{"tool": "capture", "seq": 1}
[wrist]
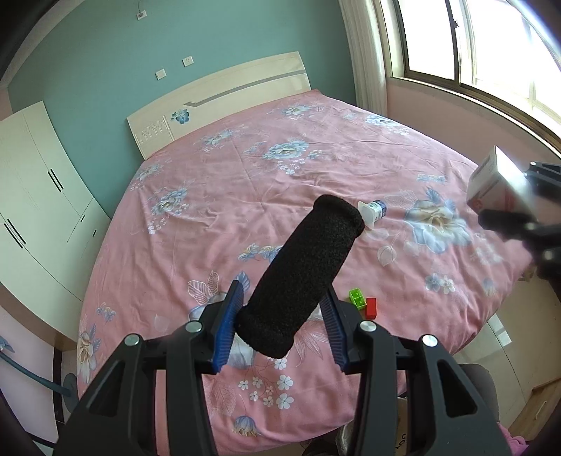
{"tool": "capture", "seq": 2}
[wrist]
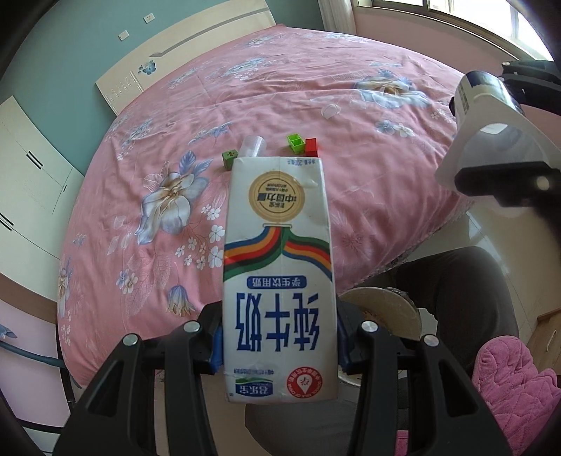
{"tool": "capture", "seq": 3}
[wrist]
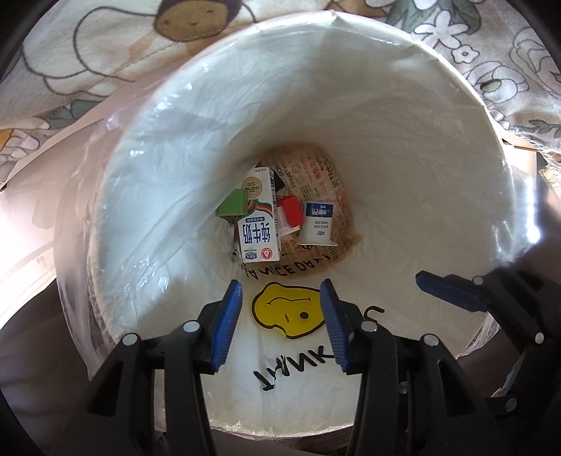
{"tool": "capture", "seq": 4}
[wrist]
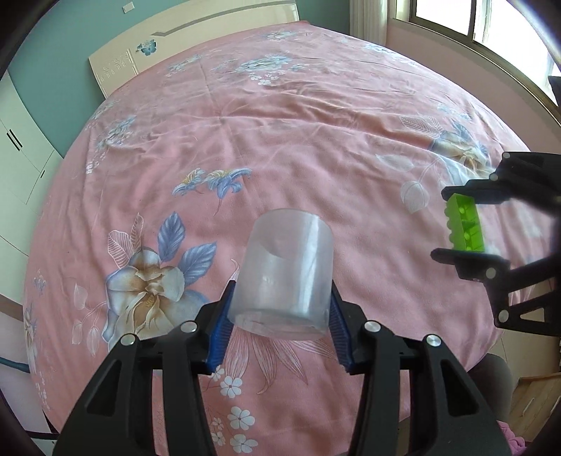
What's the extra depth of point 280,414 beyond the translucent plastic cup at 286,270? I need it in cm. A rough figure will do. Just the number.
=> 7
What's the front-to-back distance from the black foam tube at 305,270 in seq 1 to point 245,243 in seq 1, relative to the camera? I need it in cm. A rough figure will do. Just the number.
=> 50
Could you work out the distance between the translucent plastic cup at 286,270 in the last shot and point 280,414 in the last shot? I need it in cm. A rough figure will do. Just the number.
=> 18
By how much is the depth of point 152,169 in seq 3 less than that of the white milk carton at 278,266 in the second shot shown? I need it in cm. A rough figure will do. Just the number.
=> 3
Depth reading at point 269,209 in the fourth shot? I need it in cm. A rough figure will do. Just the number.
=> 28
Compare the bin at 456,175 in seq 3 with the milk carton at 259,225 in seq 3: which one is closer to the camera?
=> bin
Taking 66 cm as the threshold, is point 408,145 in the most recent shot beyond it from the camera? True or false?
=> false
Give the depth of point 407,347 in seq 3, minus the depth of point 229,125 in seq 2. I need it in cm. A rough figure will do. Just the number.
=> -42
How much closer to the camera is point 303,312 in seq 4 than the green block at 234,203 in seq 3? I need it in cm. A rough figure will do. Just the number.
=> 16
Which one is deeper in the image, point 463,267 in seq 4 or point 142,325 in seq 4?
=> point 142,325 in seq 4
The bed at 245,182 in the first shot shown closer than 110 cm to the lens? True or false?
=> true
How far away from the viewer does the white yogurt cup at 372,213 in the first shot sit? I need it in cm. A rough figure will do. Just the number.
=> 51
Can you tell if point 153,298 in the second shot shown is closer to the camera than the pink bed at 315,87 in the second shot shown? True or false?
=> true
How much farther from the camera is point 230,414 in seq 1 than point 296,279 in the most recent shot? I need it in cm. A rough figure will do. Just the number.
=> 20
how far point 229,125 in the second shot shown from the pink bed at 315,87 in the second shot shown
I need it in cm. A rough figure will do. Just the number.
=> 26
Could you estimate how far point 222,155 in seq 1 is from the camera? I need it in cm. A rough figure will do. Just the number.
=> 112
